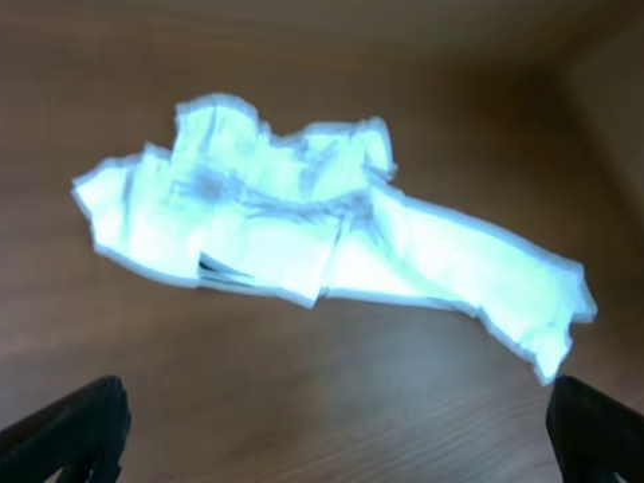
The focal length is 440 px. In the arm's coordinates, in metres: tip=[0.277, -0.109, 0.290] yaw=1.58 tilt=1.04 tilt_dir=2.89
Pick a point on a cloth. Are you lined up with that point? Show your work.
Cloth: at (252, 212)
Where the gripper would land if lowered straight down: (177, 463)
Offset right in the picture ~ 0.030 m
Offset up in the picture ~ 0.236 m
Picture right, in the arm's axes = (cos(yaw), sin(yaw)) = (cos(1.58), sin(1.58)) = (-0.009, 1.000)
Picture up, in the arm's axes = (-sin(yaw), cos(yaw)) = (-1.000, -0.009)
Move = offset right * picture right + offset up * picture up = 0.030 * (-0.009, 1.000) + 0.236 * (-1.000, -0.009) = (-0.236, 0.028) m
Goal = tip + move = (0.277, -0.109) + (-0.236, 0.028) = (0.041, -0.081) m
Length of the move = sqrt((-0.236)**2 + 0.028**2) = 0.238 m
Lined up (within 0.02 m)? 0.238 >= 0.02, so no
